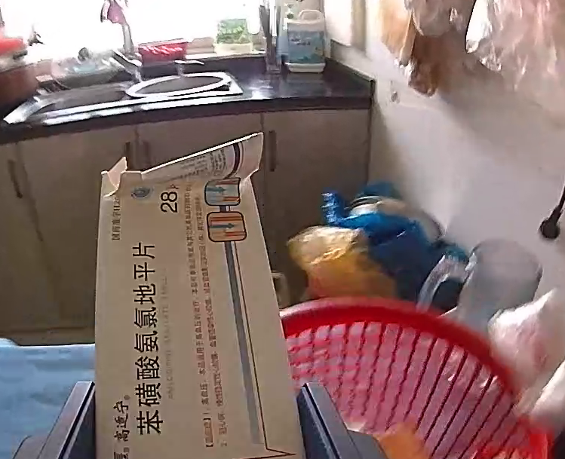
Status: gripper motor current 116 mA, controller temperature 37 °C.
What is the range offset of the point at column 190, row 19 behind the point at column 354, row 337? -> I'd say 4.5 feet.
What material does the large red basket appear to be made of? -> The large red basket appears to be made of plastic.
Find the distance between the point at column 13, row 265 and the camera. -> I'd estimate 4.5 feet.
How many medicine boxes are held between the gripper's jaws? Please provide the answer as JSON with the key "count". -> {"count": 1}
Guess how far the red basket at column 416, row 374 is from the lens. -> The camera is 1.0 feet from the red basket at column 416, row 374.
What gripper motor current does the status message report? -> The status message reports a gripper motor current of 116 mA.
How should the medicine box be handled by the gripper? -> The box should be held upright with a light, steady grip, as its top is open and its thin cardboard could be crushed.
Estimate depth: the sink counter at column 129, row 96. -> Looks like 4.5 feet.
